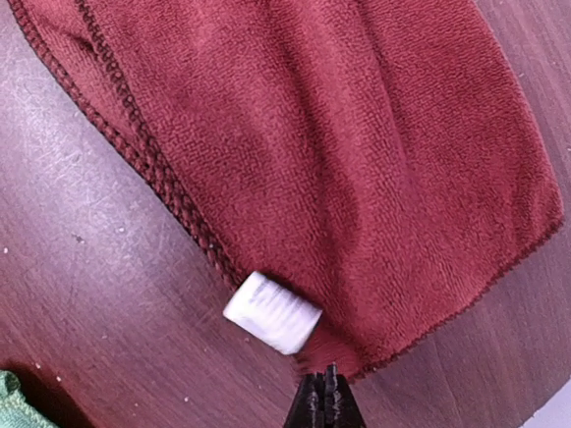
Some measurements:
Measured from the fingertips in the gripper frame, the rust-brown terry towel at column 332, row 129 lies 2 millimeters to the right, 69 millimeters up and 40 millimeters forward.
